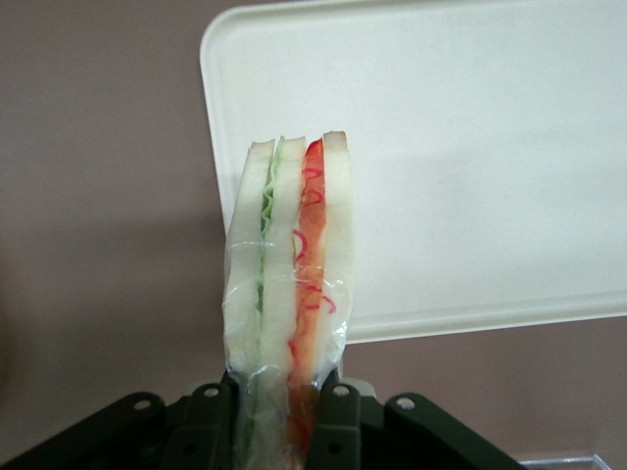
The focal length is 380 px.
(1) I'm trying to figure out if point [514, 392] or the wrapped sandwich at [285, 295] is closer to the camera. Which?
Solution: the wrapped sandwich at [285, 295]
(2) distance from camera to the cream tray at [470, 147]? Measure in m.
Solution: about 0.302 meters
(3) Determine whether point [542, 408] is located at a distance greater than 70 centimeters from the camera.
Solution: no
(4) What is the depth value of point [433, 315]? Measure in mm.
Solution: about 334 millimeters
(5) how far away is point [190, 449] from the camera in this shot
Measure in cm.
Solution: about 8.5 centimeters
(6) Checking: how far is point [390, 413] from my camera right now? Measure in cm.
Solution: about 10.8 centimeters
